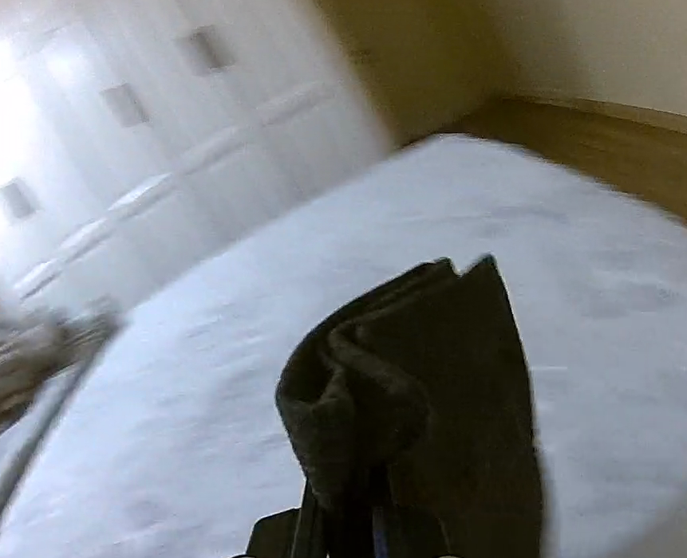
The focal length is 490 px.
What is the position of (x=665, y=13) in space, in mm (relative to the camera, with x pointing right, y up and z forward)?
(1258, 1123, 1444)

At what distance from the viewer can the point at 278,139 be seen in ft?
7.02

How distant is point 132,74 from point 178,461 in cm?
198.5

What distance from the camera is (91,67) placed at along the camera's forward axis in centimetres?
195.1

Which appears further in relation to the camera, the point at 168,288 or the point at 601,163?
the point at 601,163

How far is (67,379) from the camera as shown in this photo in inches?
48.32

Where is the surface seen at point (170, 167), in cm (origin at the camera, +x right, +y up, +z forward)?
(-80.5, 53.9, 217.1)

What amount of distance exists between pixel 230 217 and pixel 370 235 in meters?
1.44

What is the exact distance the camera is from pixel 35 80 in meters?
1.94

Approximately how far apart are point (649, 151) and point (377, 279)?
1714 mm

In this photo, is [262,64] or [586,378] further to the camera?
[262,64]

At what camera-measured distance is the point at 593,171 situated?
1900 mm

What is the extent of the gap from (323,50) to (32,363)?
1.67m

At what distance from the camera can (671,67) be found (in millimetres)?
1610

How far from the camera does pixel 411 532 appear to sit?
8.8 cm

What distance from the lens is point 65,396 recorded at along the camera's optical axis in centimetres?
118.2

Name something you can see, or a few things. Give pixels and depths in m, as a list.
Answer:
- wardrobe (128, 93): 2.018 m

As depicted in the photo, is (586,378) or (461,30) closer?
(586,378)
